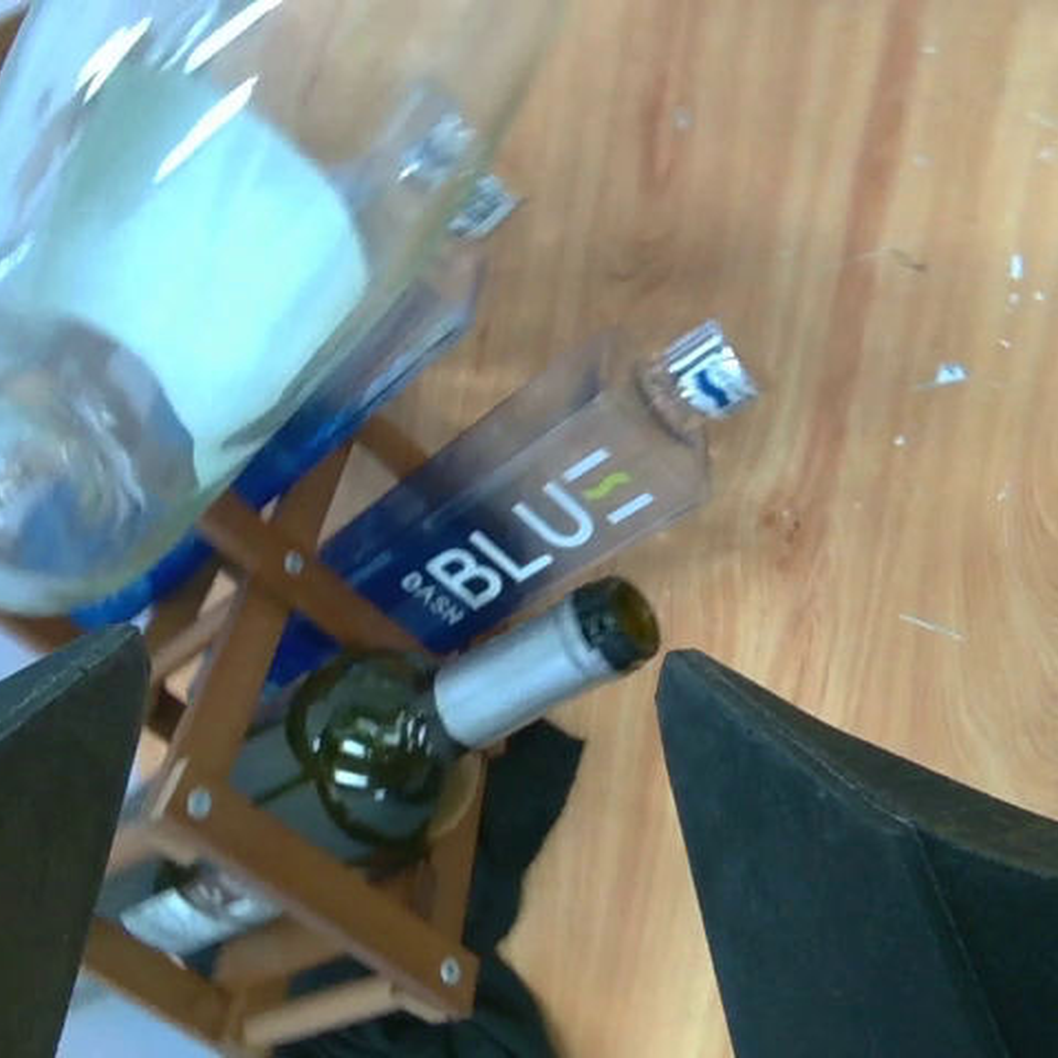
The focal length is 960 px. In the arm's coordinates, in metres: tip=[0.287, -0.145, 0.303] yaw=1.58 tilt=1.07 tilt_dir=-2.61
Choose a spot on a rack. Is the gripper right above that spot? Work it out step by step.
Rack: at (358, 915)
Where the gripper would land: (918, 591)
Error right in the image ≈ -0.110 m
Error up in the image ≈ -0.102 m
Image right, in the arm's axes = (cos(yaw), sin(yaw)) = (cos(1.58), sin(1.58)) = (-0.009, 1.000)
Image up, in the arm's axes = (-sin(yaw), cos(yaw)) = (-1.000, -0.009)
Move = error right × image right + error up × image up = -0.110 × (-0.009, 1.000) + (-0.102) × (-1.000, -0.009) = (0.103, -0.109) m
Target = tip + move = (0.287, -0.145) + (0.103, -0.109) = (0.390, -0.254) m
Length of the move = √(0.103² + (-0.109)²) = 0.150 m
Lined up (within 0.02 m)? 0.150 ≥ 0.02, so no
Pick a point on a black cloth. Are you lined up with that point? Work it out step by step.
Black cloth: at (534, 770)
Where the gripper would land: (918, 591)
Error right in the image ≈ -0.170 m
Error up in the image ≈ -0.097 m
Image right, in the arm's axes = (cos(yaw), sin(yaw)) = (cos(1.58), sin(1.58)) = (-0.009, 1.000)
Image up, in the arm's axes = (-sin(yaw), cos(yaw)) = (-1.000, -0.009)
Move = error right × image right + error up × image up = -0.170 × (-0.009, 1.000) + (-0.097) × (-1.000, -0.009) = (0.099, -0.169) m
Target = tip + move = (0.287, -0.145) + (0.099, -0.169) = (0.386, -0.314) m
Length of the move = √(0.099² + (-0.169)²) = 0.196 m
Lined up (within 0.02 m)? 0.196 ≥ 0.02, so no
